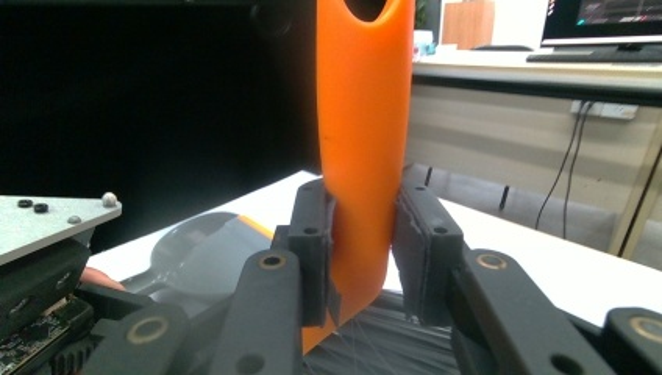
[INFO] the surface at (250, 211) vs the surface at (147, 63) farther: surface at (147, 63)
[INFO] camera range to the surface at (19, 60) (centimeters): 73.3
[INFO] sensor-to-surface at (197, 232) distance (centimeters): 43.5
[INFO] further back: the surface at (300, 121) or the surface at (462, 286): surface at (300, 121)
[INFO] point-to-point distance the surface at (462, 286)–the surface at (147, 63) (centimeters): 104.4
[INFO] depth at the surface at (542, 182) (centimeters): 133.2
